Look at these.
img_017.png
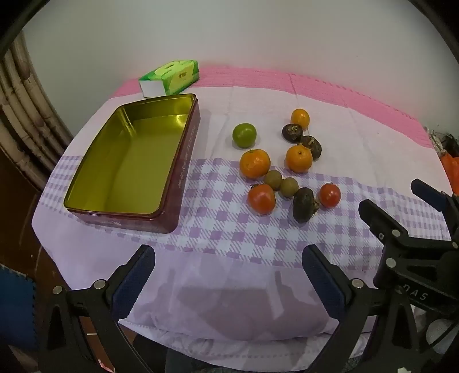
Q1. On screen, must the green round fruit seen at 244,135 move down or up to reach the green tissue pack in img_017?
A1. up

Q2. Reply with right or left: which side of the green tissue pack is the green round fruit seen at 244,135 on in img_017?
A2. right

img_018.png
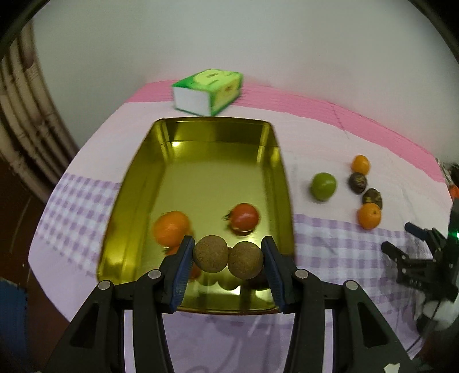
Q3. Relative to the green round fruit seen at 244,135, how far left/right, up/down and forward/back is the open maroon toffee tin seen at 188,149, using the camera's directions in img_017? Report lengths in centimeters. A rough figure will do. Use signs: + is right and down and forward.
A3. -8, 2, 0

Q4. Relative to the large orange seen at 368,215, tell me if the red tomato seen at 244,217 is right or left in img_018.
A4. left

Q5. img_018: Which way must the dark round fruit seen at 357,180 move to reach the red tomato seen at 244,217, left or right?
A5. left

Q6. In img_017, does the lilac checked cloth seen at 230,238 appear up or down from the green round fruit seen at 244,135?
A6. down

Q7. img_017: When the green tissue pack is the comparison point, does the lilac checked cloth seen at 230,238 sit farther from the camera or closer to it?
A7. closer

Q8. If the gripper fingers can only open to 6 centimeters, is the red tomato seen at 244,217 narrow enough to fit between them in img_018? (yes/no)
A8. Yes

